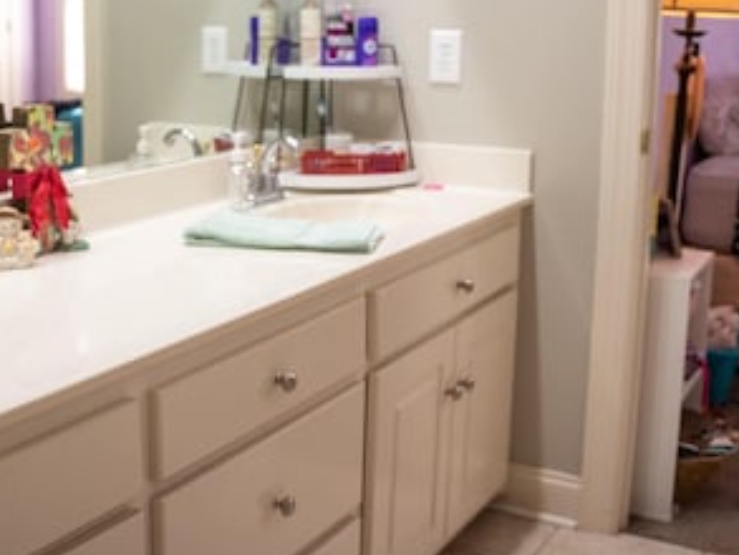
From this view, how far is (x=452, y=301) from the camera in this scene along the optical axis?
2.37 metres

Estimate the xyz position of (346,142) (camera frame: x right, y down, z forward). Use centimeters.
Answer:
(-5, -32, 275)

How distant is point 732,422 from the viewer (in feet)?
11.8

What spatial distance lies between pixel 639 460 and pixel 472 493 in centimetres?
48

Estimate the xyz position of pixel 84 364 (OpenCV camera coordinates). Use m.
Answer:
(-0.34, 0.10, 1.36)

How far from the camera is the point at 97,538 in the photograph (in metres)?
1.39

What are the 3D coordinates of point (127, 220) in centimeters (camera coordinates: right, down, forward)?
(-48, -11, 226)

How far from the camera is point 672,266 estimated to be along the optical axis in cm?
289

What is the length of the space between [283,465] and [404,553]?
0.57 metres

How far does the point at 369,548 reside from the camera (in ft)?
6.98

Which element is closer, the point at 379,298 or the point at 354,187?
the point at 379,298

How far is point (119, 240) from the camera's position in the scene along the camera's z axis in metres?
2.11

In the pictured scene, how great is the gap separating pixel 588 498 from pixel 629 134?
85 cm

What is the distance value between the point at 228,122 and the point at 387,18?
46 cm

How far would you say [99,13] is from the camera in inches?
86.9

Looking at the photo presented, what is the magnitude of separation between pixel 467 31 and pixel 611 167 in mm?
448

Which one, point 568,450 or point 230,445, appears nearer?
point 230,445

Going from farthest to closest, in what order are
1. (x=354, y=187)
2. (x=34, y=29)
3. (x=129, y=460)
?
(x=354, y=187), (x=34, y=29), (x=129, y=460)

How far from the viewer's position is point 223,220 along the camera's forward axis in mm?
2126

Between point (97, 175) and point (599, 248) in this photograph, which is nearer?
point (97, 175)

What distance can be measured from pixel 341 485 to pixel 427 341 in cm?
39

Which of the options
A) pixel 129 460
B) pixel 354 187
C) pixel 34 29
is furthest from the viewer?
pixel 354 187

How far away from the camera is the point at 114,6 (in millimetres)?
2257
